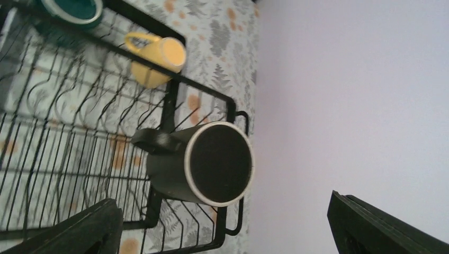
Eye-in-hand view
> Does sliding the black mug at [200, 160] across to the cream-white handled mug at [164, 51] bring it closer to the camera or take it farther from the camera?
a) closer
b) farther
b
> So in this frame, is the black mug at [200, 160] off to the left or the right of the gripper?
a) left
b) right
a
> Take the black mug at [200, 160] as the reference point: in the frame, is the cream-white handled mug at [164, 51] up or down from it?
a) up
b) down
a
> As seen in the picture, which way should the gripper move horizontally to close the gap between itself and the cream-white handled mug at [164, 51]?
a) right
b) left
b
